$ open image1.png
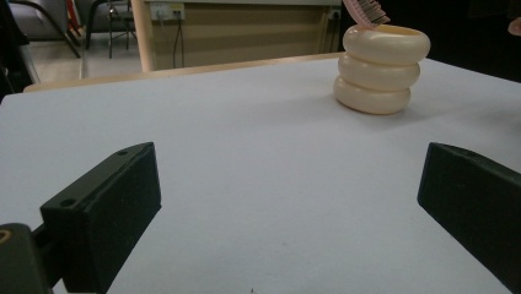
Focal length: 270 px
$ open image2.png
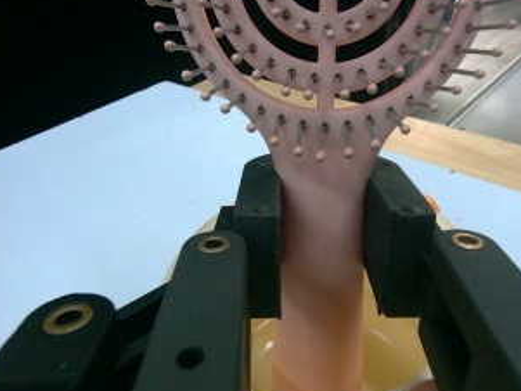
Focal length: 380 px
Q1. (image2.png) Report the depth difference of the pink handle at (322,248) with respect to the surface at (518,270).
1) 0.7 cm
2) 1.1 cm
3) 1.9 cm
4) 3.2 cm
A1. 4

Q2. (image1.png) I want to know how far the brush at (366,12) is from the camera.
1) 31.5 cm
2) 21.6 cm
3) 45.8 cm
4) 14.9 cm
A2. 1

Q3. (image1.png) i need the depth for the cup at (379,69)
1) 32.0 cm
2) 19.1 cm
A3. 1

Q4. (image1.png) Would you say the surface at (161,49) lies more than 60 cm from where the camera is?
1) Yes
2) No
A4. 1

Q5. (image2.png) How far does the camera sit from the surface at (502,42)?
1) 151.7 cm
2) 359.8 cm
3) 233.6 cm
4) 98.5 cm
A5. 3

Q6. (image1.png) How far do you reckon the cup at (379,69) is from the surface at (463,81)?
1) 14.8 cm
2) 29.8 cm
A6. 2

